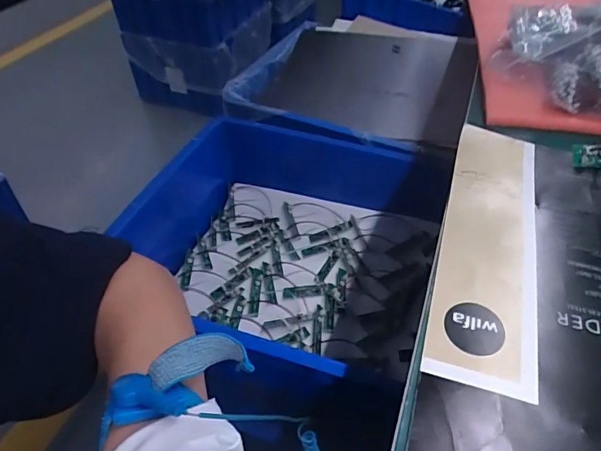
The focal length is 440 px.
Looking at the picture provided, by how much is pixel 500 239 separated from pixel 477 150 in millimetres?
118

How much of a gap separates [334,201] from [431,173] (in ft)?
0.668

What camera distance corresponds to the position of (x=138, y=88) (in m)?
2.067

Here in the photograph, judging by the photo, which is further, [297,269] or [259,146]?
[259,146]

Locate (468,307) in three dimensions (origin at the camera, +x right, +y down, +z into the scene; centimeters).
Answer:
(12.5, 6.1, 32.2)

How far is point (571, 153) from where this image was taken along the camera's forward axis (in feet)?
1.468

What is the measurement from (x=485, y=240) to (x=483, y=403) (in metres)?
0.145

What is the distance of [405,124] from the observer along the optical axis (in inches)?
36.68

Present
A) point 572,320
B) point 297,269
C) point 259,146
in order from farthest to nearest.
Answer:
point 259,146 → point 297,269 → point 572,320

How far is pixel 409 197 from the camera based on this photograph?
2.638 ft

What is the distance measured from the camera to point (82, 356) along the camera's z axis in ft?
0.915

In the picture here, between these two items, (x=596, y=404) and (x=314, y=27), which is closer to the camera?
(x=596, y=404)

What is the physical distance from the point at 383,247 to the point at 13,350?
60.1 centimetres

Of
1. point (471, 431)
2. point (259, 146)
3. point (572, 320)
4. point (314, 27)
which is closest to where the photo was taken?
point (471, 431)

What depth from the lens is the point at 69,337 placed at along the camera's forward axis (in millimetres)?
274

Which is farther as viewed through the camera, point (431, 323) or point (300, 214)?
point (300, 214)

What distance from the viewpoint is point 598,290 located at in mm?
329

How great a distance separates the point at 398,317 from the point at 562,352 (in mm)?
391

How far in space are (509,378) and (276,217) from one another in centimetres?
61.0

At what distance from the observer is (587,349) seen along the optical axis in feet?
0.976

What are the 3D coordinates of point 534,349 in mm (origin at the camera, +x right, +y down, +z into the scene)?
(162, 86, 298)

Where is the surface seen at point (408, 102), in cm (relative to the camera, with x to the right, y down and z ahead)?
(22.4, -25.4, 90.5)

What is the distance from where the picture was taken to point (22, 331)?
0.875 ft
